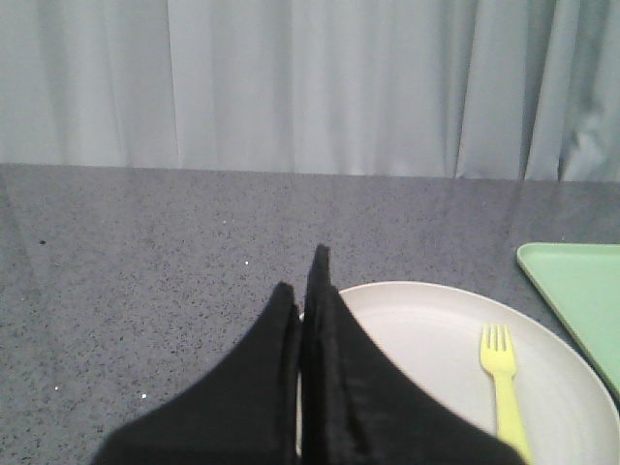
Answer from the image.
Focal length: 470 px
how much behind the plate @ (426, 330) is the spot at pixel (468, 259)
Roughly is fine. Approx. 124 millimetres.
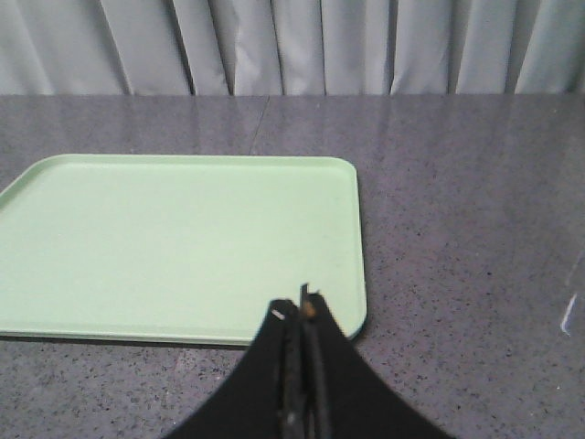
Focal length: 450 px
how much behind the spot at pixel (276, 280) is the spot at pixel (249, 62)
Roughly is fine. Approx. 343 millimetres.
